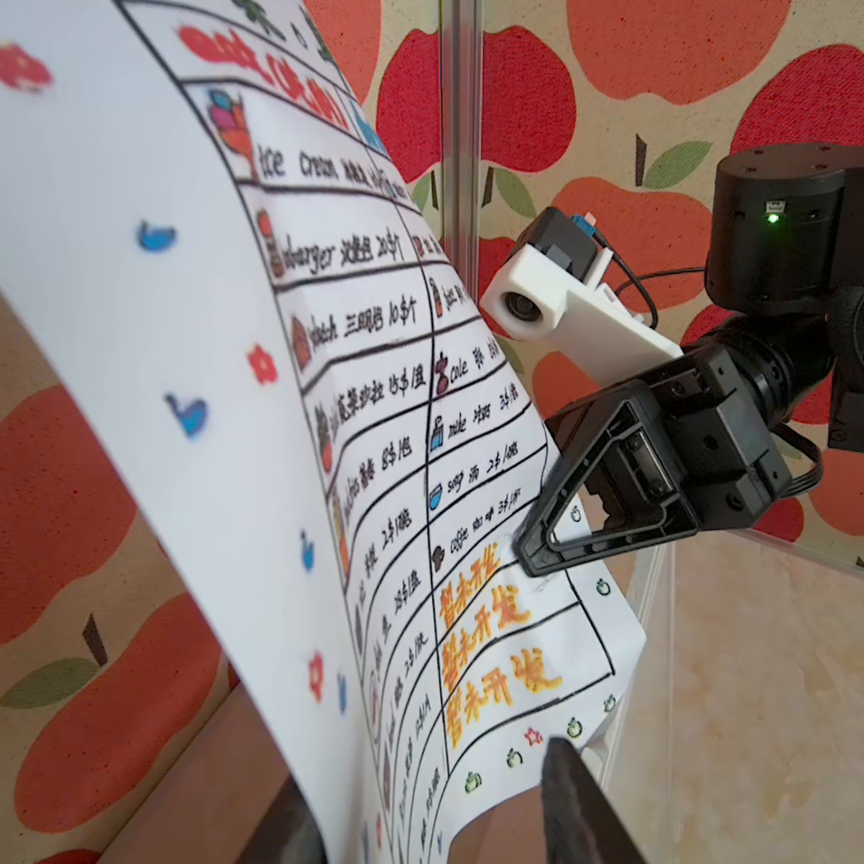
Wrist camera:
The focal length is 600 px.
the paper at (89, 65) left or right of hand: left
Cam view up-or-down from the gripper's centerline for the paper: up
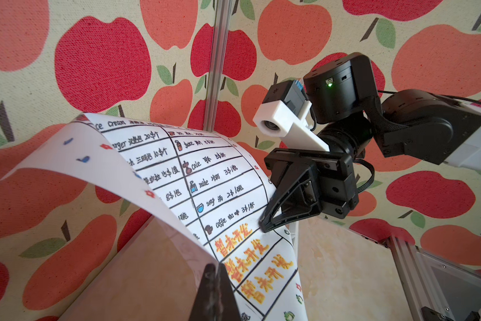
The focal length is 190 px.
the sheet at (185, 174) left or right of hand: left
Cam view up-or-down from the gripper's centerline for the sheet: up
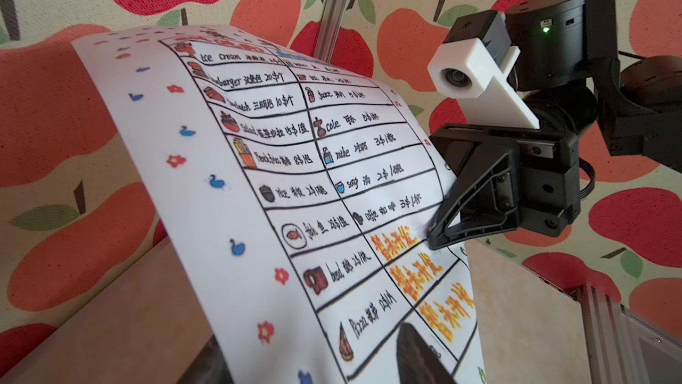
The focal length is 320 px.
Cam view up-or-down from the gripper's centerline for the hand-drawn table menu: up
